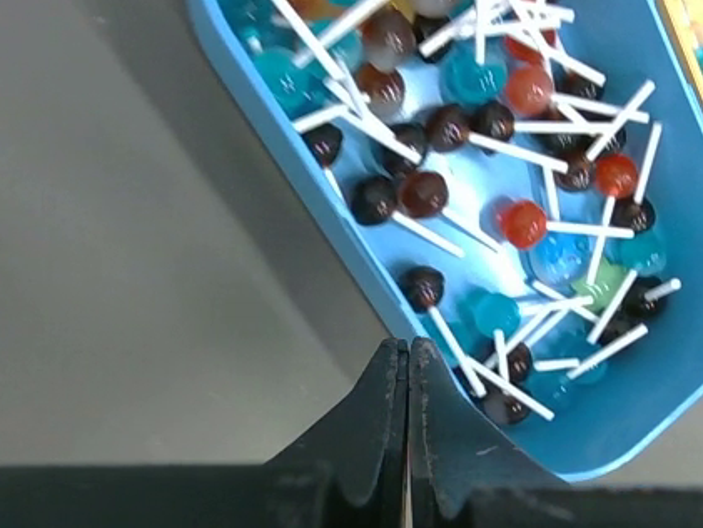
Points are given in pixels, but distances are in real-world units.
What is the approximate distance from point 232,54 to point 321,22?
3.1cm

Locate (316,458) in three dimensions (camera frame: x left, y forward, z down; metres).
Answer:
(0.004, 0.082, 0.024)

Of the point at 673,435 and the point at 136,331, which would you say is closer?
the point at 136,331

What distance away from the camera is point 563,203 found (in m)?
0.204

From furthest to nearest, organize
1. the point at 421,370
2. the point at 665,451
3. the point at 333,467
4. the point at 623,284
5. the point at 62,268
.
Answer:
the point at 665,451
the point at 623,284
the point at 62,268
the point at 421,370
the point at 333,467

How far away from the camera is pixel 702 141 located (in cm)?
17.5

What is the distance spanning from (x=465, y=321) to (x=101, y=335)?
10.4 centimetres

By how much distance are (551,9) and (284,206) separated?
0.089 meters

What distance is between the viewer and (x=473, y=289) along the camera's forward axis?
20.1cm

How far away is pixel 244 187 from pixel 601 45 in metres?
0.110

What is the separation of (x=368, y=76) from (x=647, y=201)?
10.2cm

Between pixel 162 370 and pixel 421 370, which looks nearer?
pixel 421 370

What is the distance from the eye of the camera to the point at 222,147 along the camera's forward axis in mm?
180

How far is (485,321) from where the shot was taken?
0.193 m

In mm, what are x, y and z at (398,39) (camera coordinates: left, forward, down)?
(-12, 161, -55)

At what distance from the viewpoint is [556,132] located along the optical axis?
0.190 meters

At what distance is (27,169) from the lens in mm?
168

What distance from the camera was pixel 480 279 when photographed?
201mm

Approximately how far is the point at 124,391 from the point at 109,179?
5.7 cm

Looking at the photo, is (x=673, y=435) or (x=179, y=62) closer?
(x=179, y=62)

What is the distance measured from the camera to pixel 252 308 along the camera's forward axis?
0.619 ft

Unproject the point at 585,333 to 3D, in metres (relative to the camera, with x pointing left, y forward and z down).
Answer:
(-0.078, 0.212, 0.023)

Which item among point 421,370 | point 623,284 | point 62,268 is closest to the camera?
point 421,370
